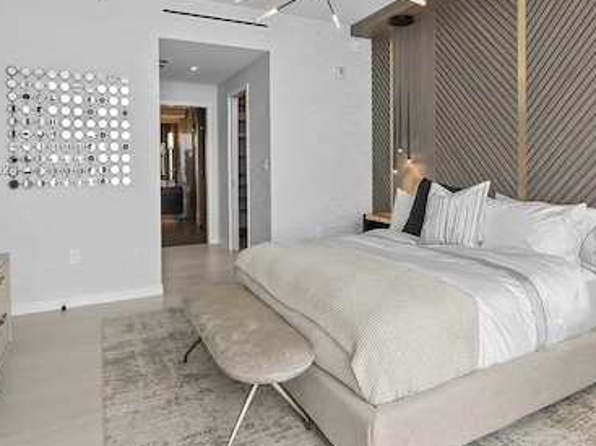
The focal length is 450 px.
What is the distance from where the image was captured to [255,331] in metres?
2.20

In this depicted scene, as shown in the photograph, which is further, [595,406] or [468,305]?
[595,406]

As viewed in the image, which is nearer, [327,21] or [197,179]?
[327,21]

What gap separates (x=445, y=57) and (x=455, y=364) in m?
3.22

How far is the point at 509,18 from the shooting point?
3423 mm

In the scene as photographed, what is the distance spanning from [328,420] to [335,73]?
4074mm

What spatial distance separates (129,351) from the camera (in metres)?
3.21

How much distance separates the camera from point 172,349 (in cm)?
320

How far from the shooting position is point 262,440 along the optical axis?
218cm

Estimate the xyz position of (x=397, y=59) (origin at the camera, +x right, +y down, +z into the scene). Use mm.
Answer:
(1134, -1880, 4862)

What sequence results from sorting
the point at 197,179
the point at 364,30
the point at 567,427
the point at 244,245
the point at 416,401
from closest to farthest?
the point at 416,401, the point at 567,427, the point at 364,30, the point at 244,245, the point at 197,179

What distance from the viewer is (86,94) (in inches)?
157

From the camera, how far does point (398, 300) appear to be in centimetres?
193

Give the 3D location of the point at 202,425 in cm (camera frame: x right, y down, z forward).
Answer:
(-45, 95, 232)

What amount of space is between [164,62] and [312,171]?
2174 millimetres

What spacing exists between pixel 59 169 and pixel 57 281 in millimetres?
963

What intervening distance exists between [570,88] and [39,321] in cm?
444

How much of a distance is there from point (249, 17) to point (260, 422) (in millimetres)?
3858

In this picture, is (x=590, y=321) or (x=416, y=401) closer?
(x=416, y=401)

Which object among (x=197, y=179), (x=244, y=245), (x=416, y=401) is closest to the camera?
(x=416, y=401)

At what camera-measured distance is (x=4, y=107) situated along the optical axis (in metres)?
3.76

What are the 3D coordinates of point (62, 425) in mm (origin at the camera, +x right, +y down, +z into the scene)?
(-1117, 950, 2384)

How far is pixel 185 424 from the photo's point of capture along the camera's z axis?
2346mm
